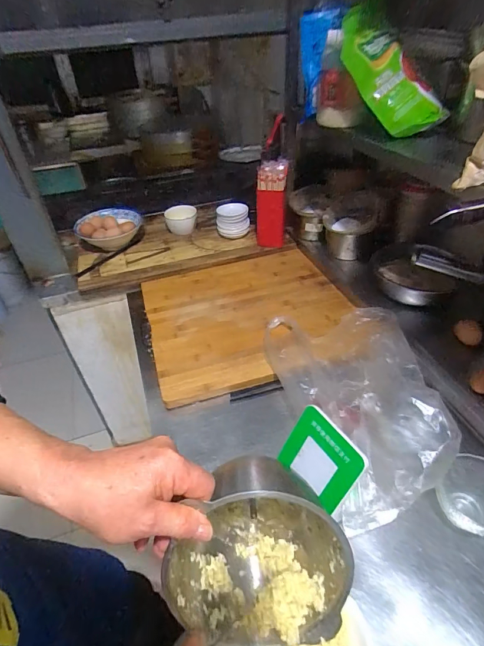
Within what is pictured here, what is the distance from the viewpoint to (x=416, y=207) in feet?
2.660

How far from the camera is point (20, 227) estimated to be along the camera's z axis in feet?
3.335

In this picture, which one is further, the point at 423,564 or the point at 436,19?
the point at 436,19

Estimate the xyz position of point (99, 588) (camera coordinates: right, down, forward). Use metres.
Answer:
(-0.216, 0.401, 0.556)

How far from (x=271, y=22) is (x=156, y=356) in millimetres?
762

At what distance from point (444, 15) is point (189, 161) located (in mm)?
1735

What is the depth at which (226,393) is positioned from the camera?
2.346 ft

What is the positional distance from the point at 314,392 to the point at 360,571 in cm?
25.3

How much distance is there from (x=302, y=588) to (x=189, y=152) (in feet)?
7.070

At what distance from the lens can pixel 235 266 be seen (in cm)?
102.6

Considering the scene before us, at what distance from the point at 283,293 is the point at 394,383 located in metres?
0.405

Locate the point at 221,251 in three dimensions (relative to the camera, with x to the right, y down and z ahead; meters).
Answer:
(-0.059, -0.208, 1.071)

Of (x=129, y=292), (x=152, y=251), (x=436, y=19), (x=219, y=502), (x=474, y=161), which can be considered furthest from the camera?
(x=152, y=251)

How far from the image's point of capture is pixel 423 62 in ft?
2.167

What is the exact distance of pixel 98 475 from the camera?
29.6 centimetres

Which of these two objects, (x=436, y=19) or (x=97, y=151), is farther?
(x=97, y=151)

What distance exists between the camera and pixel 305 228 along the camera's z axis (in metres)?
1.041

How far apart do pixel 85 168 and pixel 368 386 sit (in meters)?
2.439

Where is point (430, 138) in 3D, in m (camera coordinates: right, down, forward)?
(0.359, -0.350, 0.699)

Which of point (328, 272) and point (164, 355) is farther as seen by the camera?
point (328, 272)

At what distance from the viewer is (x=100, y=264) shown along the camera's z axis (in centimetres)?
104.4

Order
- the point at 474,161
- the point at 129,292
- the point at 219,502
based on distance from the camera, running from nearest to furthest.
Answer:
the point at 219,502 < the point at 474,161 < the point at 129,292

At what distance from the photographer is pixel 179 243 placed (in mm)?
1107
